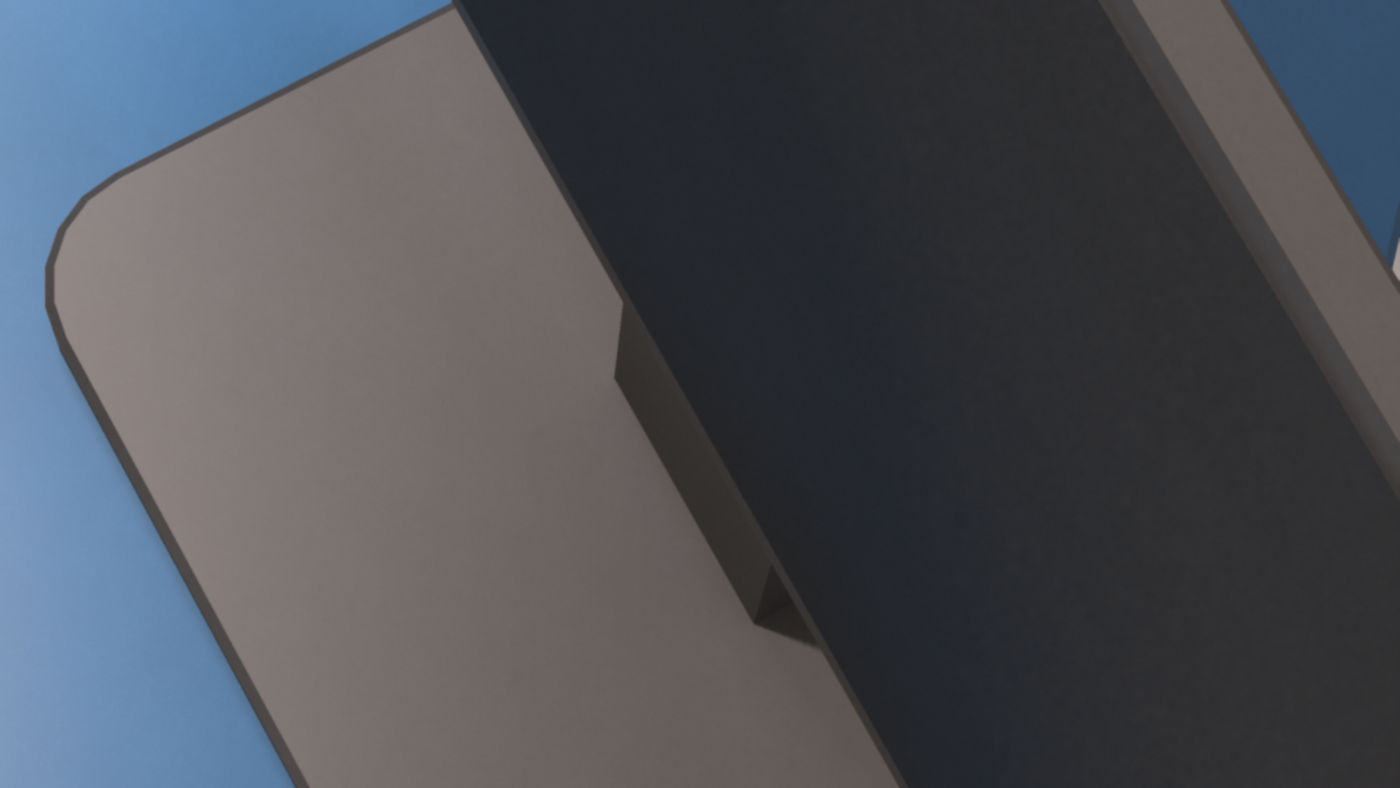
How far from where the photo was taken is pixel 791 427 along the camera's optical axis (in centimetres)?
69.8

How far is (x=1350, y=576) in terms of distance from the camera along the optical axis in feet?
1.518

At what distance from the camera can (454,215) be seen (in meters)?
0.904

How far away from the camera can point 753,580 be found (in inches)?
33.95

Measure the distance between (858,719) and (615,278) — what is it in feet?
0.452

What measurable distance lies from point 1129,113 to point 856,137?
114 millimetres

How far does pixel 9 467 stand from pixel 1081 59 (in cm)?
47.1

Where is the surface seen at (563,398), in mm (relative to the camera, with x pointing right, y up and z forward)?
(-26, -1, 896)

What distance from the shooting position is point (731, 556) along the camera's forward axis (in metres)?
0.872

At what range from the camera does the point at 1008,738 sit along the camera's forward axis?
66.1cm

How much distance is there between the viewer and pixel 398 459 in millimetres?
892

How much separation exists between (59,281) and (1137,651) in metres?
0.382

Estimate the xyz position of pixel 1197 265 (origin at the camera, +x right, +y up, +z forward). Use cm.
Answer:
(4.9, 1.3, 45.9)

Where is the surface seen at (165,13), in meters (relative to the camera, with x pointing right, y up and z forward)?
(-0.106, 0.075, 0.922)

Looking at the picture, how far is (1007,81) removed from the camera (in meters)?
0.491

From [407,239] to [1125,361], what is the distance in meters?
0.415

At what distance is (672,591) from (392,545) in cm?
5.4

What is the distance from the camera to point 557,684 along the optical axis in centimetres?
88.2
